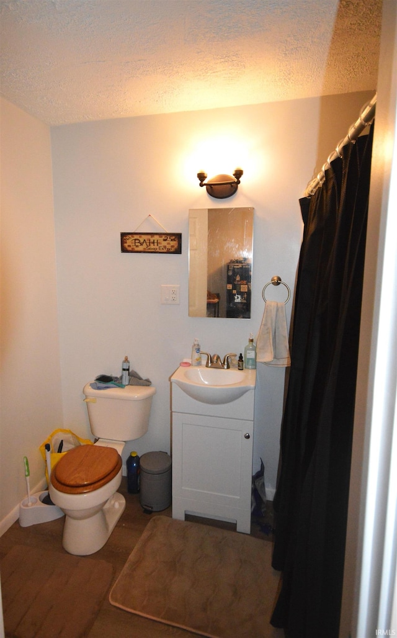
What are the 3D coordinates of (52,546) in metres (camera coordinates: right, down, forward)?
(-0.83, 1.29, 1.75)

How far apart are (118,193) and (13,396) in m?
1.44

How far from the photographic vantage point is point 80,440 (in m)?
2.23

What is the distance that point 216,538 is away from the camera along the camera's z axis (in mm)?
1804

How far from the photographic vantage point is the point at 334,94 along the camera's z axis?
1715mm

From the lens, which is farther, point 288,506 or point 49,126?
point 49,126

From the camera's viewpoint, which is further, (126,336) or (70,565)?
(126,336)

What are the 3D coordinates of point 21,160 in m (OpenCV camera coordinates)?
(-1.06, -0.95, 1.85)

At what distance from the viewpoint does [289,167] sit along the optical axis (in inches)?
71.9

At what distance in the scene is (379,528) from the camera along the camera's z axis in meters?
0.49

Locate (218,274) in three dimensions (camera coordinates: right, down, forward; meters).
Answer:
(0.13, -0.29, 1.99)

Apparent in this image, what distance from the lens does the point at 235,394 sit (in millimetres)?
1711

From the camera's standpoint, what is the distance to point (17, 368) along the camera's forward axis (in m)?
1.86

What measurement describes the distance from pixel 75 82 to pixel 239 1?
0.93 meters

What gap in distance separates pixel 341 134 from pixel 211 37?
0.89 metres

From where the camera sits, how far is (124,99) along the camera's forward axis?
1754 millimetres

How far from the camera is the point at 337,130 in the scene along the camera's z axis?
1747mm

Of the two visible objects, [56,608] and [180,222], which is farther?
[180,222]

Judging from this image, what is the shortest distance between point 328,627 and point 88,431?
1.86 metres

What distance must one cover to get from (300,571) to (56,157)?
2.60 metres

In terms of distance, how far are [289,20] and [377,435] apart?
151 cm

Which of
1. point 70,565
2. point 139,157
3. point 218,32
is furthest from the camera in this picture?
point 139,157

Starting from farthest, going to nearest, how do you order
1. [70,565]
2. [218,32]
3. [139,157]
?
1. [139,157]
2. [70,565]
3. [218,32]
